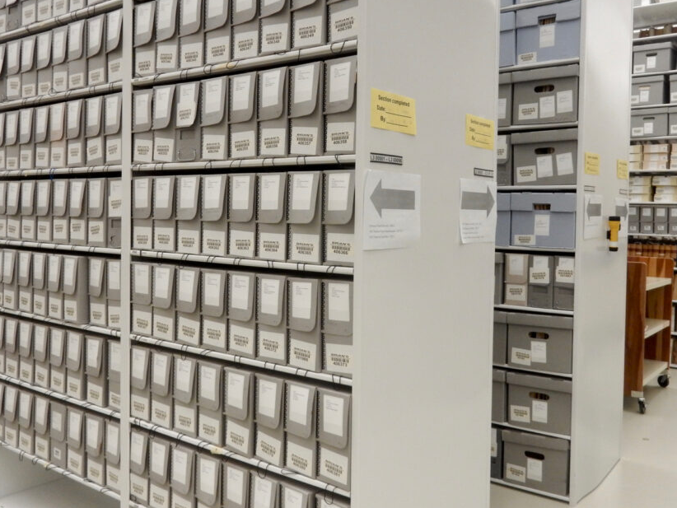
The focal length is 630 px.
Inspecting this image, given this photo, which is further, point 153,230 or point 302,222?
point 153,230

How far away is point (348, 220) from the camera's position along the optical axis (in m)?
1.63

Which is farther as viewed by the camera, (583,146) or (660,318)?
(660,318)

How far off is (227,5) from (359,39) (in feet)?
1.91

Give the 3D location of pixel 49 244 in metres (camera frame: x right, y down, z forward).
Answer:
(-1.15, -0.04, 2.60)

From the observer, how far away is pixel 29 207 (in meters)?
2.68

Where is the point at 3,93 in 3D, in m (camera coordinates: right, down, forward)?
(-1.47, -0.71, 2.84)

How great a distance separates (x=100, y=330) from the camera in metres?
2.41

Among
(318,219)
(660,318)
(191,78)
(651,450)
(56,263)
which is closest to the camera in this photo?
(318,219)

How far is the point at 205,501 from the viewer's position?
2.06 metres

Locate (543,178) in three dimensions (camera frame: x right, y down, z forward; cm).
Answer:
(94, -35, 287)

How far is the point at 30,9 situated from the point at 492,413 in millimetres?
2723

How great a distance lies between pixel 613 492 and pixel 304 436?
6.20 ft

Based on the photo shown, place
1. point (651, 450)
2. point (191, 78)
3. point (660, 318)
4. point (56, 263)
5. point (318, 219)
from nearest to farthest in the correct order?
point (318, 219) < point (191, 78) < point (56, 263) < point (651, 450) < point (660, 318)

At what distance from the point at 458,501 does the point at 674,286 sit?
4003 millimetres

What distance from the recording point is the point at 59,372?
102 inches

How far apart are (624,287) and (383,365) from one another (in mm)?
2075

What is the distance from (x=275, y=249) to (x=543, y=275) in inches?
58.9

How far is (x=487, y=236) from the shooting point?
2.08 m

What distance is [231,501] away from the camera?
78.1 inches

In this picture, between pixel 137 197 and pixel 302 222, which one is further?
pixel 137 197

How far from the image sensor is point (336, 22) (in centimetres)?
168

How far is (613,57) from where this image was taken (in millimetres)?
2939
